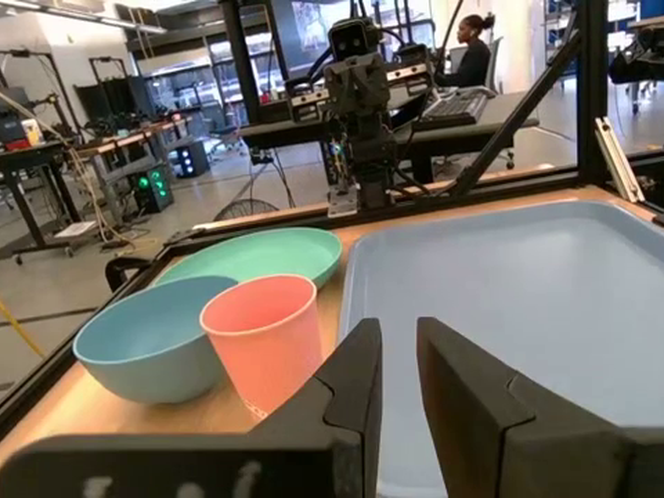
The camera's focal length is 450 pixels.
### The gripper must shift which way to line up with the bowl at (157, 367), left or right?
Left

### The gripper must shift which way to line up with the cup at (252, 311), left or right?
Left

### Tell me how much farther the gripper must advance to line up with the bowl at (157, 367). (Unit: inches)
7.7 inches

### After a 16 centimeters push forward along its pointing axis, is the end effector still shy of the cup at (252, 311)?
Yes

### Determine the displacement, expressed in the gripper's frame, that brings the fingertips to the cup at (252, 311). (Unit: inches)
Left 3.5 inches, down 4.1 inches, forward 8.4 inches

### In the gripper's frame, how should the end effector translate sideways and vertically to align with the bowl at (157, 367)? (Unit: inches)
Left 6.3 inches, down 5.6 inches

